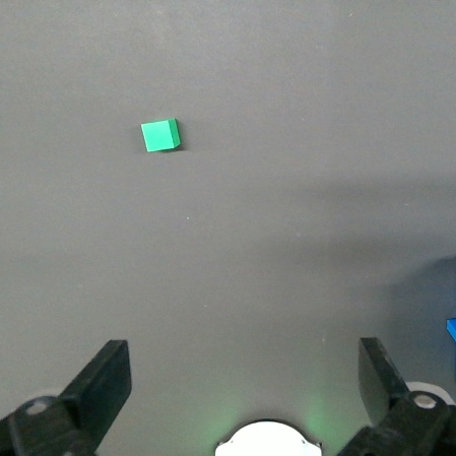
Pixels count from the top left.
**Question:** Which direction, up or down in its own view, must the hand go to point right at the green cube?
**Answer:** The gripper should go up.

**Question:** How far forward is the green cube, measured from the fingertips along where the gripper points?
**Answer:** 0.342 meters.

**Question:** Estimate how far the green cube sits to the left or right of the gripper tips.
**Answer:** My estimate is 0.126 meters to the left.

